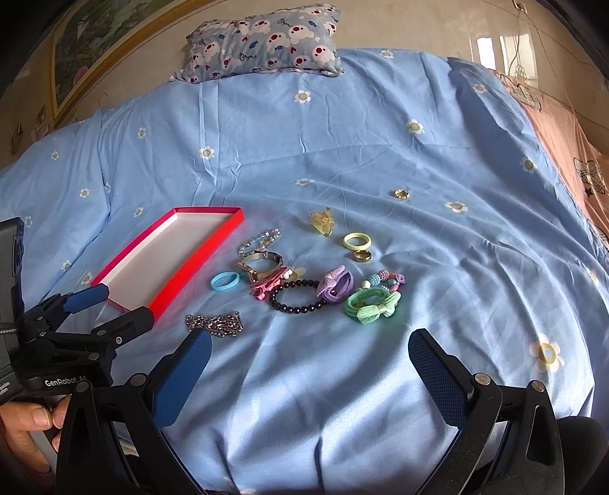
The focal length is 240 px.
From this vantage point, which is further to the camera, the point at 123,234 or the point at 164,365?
the point at 123,234

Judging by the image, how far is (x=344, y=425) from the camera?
12.9cm

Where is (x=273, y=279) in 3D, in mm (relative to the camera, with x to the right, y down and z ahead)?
(-37, 39, 280)

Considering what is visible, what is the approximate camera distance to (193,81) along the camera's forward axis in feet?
1.955

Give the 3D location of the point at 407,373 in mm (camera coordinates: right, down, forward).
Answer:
(81, 98, 153)

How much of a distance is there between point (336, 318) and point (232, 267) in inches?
7.10

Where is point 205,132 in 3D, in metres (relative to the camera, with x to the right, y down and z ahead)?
(-0.303, -0.353, 0.609)

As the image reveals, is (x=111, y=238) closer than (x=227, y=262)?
No

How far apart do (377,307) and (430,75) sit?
727 mm

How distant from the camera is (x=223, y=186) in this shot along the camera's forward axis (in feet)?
2.039

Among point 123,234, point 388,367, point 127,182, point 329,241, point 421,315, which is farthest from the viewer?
point 127,182

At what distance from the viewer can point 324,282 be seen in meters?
0.248

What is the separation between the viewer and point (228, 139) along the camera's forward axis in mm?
619

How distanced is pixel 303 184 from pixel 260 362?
419 millimetres

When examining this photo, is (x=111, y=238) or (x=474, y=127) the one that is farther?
(x=111, y=238)

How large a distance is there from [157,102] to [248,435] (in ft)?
3.027

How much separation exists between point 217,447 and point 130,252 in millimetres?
430

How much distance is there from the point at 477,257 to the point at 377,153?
37.7 centimetres

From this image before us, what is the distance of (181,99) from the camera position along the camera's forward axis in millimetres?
579

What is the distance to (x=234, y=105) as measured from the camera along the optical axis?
0.600 m

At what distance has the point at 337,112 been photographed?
0.566m

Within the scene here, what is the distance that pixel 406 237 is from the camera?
0.302 m

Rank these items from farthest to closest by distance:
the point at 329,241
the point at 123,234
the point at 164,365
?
the point at 123,234
the point at 329,241
the point at 164,365
